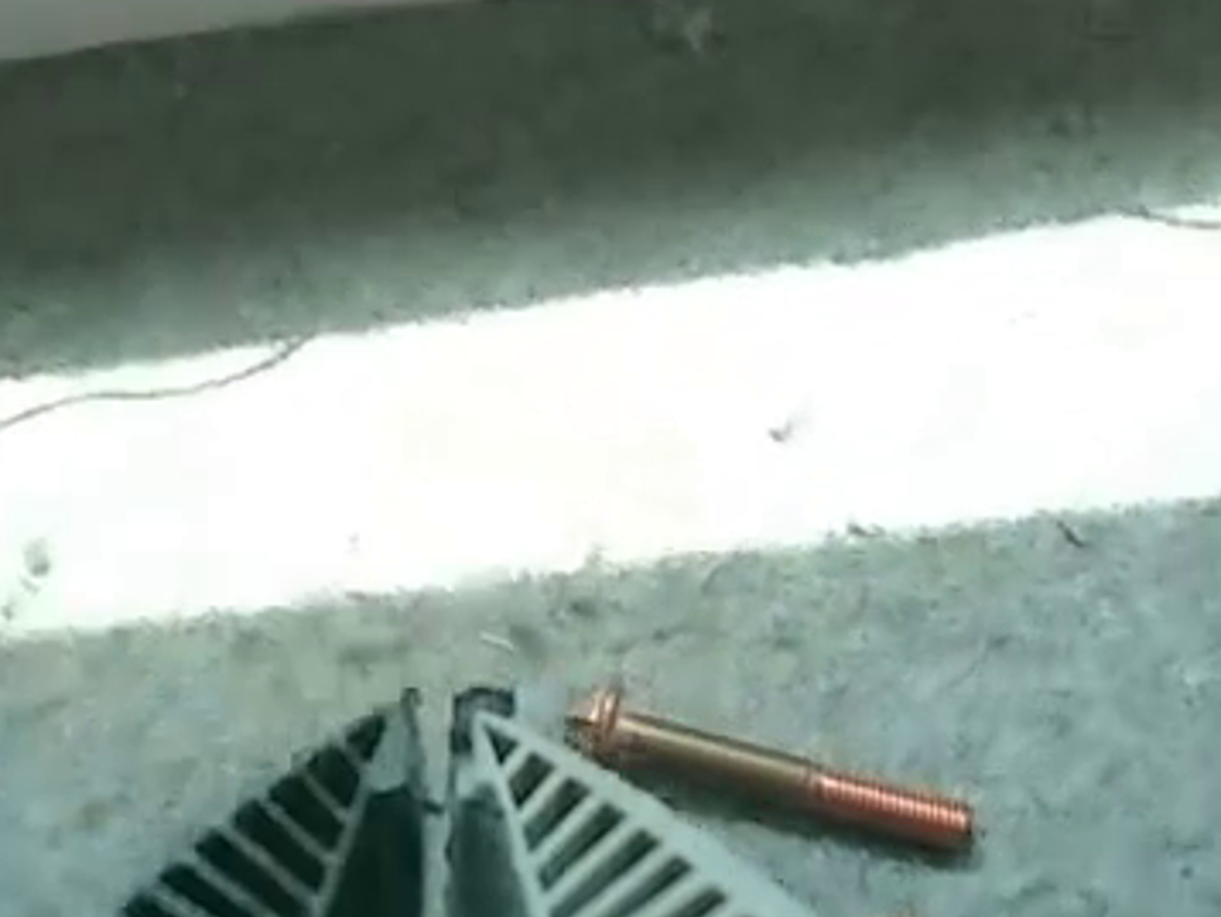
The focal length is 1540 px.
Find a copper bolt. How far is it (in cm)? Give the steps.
Position in the image: (627, 737)
Endpoints: (574, 713), (970, 844)
Span in the image = sqrt((970 - 574)^2 + (844 - 713)^2) = 417 px
Real span: about 7.3 cm
Depth = focal length * real span / span in the image = 1540 * 7.3 / 417 = 27.0 cm
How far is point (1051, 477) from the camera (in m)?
0.33
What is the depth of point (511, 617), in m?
0.31
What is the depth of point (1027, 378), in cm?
34.6
